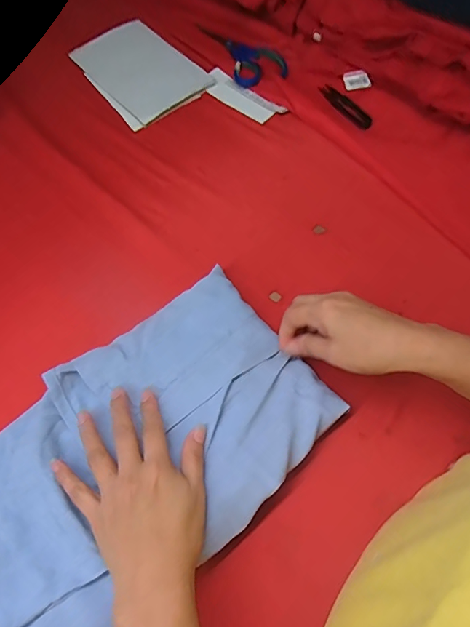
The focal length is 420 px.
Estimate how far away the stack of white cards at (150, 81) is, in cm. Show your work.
Endpoints: (109, 30), (177, 108)
Actual size ≈ 15.2 cm
Size in the image = sqrt((177 - 109)^2 + (108 - 30)^2) = 103 px
Depth = focal length * actual size / size in the image = 420 * 15.2 / 103 = 62.0 cm
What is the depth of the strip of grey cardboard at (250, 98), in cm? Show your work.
Endpoints: (210, 71), (281, 114)
Actual size ≈ 11.5 cm
Size in the image = sqrt((281 - 210)^2 + (114 - 71)^2) = 83 px
Depth = focal length * actual size / size in the image = 420 * 11.5 / 83 = 58.2 cm
